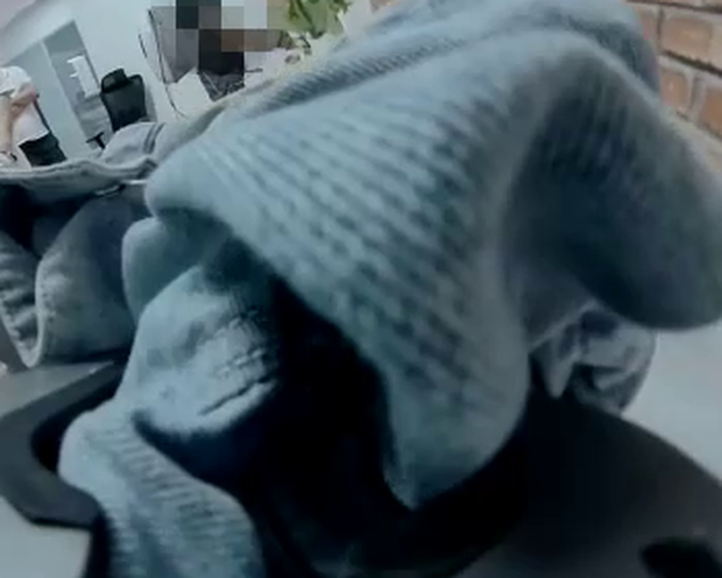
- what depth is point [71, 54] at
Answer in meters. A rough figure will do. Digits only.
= 1.5
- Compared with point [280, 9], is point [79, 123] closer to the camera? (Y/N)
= N
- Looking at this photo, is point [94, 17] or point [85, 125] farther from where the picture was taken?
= point [85, 125]
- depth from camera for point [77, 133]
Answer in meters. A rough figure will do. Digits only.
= 2.2
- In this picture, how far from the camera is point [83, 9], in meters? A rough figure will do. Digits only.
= 1.2
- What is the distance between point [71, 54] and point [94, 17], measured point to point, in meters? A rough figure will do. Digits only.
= 0.6
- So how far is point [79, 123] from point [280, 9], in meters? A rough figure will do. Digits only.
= 3.6
